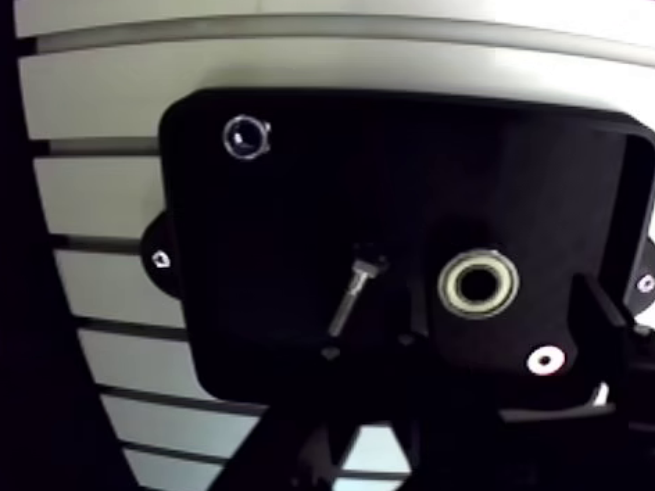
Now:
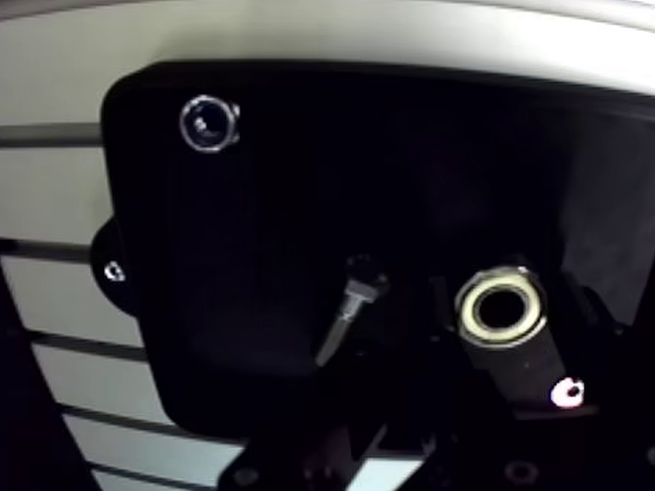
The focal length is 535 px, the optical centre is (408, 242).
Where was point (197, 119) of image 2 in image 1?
[236, 134]
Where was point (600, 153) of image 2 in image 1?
[554, 157]
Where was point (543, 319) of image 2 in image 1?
[512, 294]
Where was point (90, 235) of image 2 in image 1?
[141, 229]
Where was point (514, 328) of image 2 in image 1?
[489, 301]
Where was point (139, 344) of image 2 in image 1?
[181, 325]
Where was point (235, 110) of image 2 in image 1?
[266, 126]
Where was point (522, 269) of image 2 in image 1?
[495, 252]
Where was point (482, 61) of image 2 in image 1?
[458, 87]
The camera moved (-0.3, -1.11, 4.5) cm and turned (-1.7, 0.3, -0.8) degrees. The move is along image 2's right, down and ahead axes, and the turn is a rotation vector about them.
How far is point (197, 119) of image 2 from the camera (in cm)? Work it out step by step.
Match in image 1: (236, 134)
Lens distortion: too large to triangulate
Depth ≈ 14.7 cm
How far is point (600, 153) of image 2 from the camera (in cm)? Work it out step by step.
Match in image 1: (554, 157)
Lens distortion: too large to triangulate
Depth ≈ 16.0 cm
